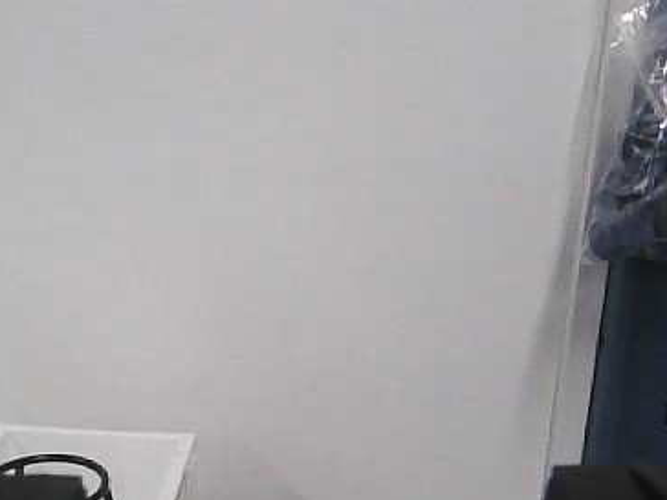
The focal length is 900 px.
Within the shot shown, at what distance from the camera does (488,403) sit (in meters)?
0.758

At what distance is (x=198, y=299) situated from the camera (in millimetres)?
743

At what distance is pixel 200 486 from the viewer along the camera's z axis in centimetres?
78.1

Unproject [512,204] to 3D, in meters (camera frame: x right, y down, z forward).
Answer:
(0.140, -0.036, 0.721)

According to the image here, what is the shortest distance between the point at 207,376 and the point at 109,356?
8.4 cm

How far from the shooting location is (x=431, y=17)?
69.1 centimetres

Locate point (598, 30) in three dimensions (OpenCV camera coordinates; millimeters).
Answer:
(196, -163, 690)

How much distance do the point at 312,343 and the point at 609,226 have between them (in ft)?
0.841

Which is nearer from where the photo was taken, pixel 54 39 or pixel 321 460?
pixel 54 39

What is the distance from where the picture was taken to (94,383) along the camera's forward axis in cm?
76.1

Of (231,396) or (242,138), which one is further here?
(231,396)

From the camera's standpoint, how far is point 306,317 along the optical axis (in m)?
0.744

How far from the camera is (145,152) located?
0.717 meters

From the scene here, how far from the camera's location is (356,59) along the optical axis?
0.698 m

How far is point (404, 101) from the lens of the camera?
0.705m

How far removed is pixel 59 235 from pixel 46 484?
65.7cm

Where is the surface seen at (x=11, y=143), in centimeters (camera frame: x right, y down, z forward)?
(-25.3, -8.3, 71.7)

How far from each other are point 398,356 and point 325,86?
0.227 metres

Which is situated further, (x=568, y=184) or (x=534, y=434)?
(x=534, y=434)

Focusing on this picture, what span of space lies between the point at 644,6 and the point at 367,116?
0.210 meters

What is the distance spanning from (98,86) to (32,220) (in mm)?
122
